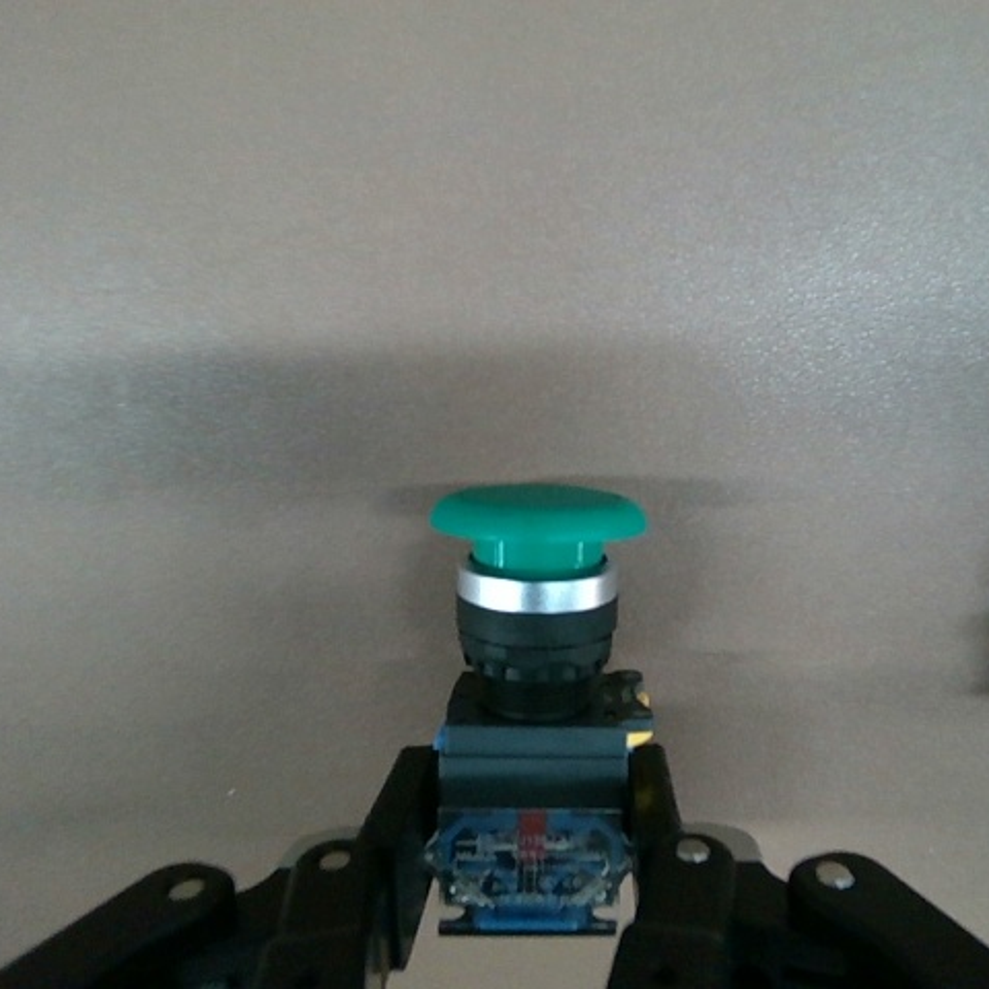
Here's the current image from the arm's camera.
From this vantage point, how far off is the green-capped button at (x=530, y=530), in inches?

5.0 in.

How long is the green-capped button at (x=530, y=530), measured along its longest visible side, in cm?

3.3 cm.

